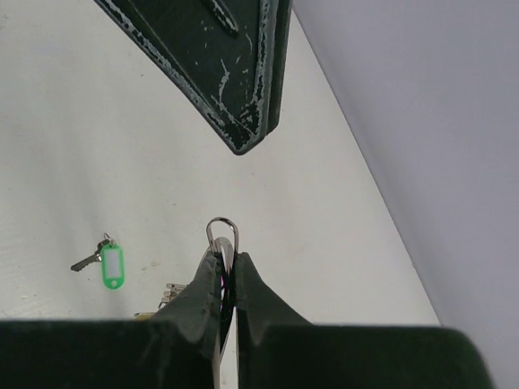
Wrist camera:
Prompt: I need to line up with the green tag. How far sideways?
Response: 12.9 cm left

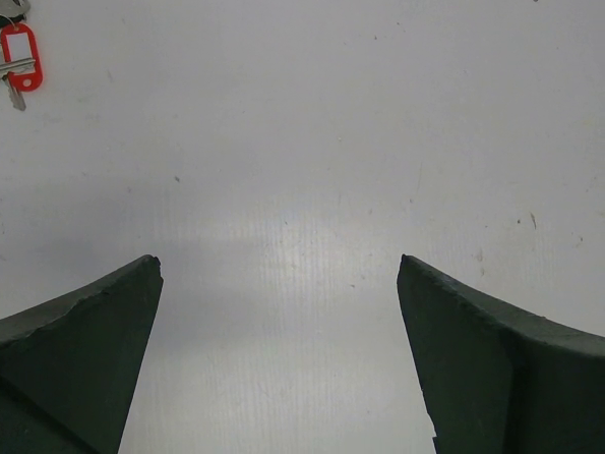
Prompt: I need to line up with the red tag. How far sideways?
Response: 18.9 cm left

